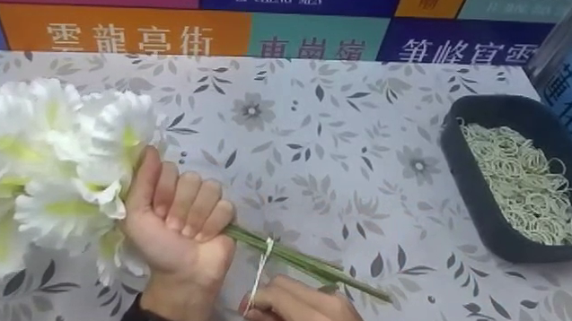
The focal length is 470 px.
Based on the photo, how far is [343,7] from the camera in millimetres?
736

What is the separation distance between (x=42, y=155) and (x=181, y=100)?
0.360m

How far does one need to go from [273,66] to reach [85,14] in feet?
1.003

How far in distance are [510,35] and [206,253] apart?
2.257 ft

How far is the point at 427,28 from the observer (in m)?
0.790

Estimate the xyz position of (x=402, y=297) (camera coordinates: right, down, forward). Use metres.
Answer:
(0.134, 0.158, 0.580)

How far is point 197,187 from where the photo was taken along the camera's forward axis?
38.8 cm

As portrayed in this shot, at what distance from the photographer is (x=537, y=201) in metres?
0.673

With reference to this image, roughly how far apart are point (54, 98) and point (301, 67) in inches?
18.25

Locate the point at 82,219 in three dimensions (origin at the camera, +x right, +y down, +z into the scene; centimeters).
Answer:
(-16.2, 4.7, 36.6)

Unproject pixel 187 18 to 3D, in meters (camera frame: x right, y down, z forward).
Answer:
(-0.152, -0.220, 0.708)

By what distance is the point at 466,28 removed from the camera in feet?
2.621

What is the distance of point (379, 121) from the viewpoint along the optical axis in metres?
0.741

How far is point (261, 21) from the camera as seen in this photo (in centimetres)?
73.0

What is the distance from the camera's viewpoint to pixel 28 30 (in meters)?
0.680

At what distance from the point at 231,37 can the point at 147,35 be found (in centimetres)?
13.4

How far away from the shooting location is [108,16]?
0.685 meters
